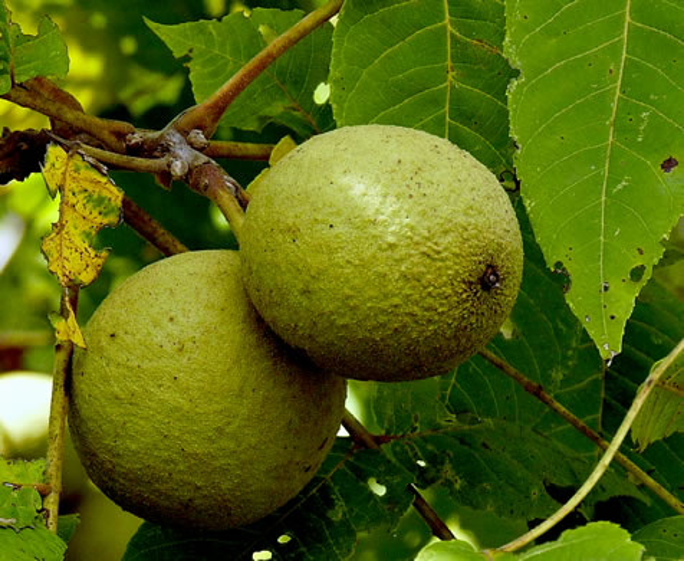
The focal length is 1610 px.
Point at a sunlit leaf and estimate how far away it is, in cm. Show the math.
Location: (272, 84)
Endpoints: (148, 22), (328, 108)
Apparent size = √((328 − 148)² + (108 − 22)²) = 199 px
Actual size ≈ 4.6 cm
Depth = focal length × actual size / apparent size = 1610 × 4.6 / 199 = 37.2 cm
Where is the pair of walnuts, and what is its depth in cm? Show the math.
Location: (289, 324)
Endpoints: (91, 475), (487, 173)
Apparent size = √((487 − 91)² + (475 − 173)²) = 498 px
Actual size ≈ 8.9 cm
Depth = focal length × actual size / apparent size = 1610 × 8.9 / 498 = 28.8 cm
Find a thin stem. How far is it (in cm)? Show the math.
Location: (58, 413)
Endpoints: (52, 531), (69, 286)
Apparent size = √((69 − 52)² + (531 − 286)²) = 246 px
Actual size ≈ 4.4 cm
Depth = focal length × actual size / apparent size = 1610 × 4.4 / 246 = 28.8 cm
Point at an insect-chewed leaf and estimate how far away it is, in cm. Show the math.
Location: (78, 216)
Endpoints: (78, 154), (78, 284)
Apparent size = 284 − 154 = 130 px
Actual size ≈ 2.4 cm
Depth = focal length × actual size / apparent size = 1610 × 2.4 / 130 = 29.7 cm
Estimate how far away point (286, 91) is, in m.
0.372
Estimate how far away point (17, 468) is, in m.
0.281
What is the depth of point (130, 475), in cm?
29.2
